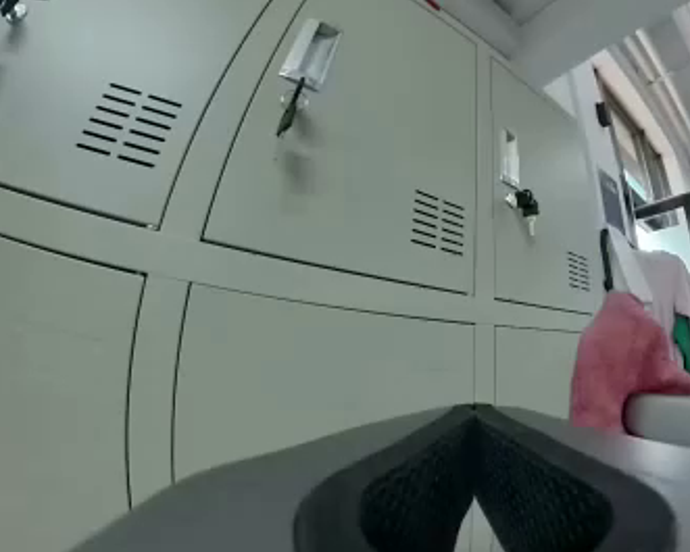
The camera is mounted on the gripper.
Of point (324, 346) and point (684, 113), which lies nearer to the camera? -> Point (324, 346) sits closer.
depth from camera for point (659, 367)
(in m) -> Roughly 0.103 metres.
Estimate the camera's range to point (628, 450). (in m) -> Its depth is about 0.055 metres.
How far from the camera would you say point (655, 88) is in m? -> Close to 2.291 metres.
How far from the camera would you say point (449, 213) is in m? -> The depth is 0.329 metres.
